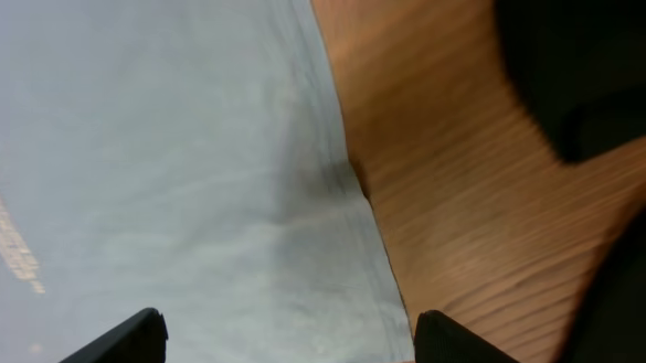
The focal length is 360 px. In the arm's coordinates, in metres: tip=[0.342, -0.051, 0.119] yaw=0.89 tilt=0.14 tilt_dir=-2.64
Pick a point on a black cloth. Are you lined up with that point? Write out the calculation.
Black cloth: pixel (573, 40)
Where the gripper would land: (318, 181)
Error right in the picture ≈ 0.109 m
Error up in the picture ≈ 0.074 m
Picture right, in the arm's axes = (cos(yaw), sin(yaw)) = (cos(0.89), sin(0.89)) = (0.629, 0.777)
Picture up, in the arm's axes = (-sin(yaw), cos(yaw)) = (-0.777, 0.629)
Move = error right · picture right + error up · picture up = 0.109 · (0.629, 0.777) + 0.074 · (-0.777, 0.629) = (0.011, 0.131) m
Goal = tip + move = (0.342, -0.051) + (0.011, 0.131) = (0.353, 0.080) m
Distance to move = √(0.011² + 0.131²) = 0.131 m
Lined up (within 0.02 m)? 0.131 ≥ 0.02, so no
